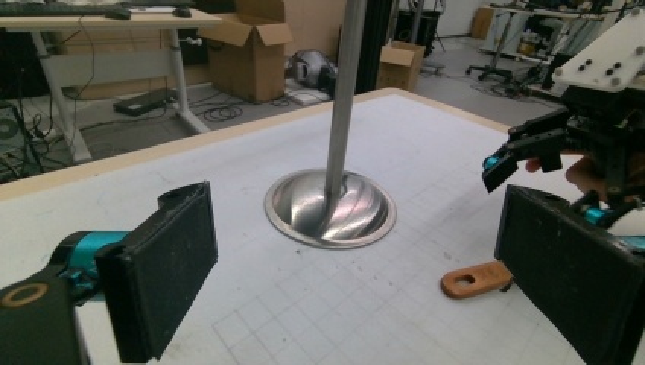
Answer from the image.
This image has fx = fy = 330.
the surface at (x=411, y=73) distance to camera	271 cm
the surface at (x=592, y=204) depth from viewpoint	26 cm
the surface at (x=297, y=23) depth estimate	287 cm
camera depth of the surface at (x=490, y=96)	310 cm
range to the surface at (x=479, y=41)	475 cm
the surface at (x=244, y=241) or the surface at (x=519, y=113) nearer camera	The surface at (x=244, y=241)
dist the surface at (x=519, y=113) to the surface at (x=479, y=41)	252 cm
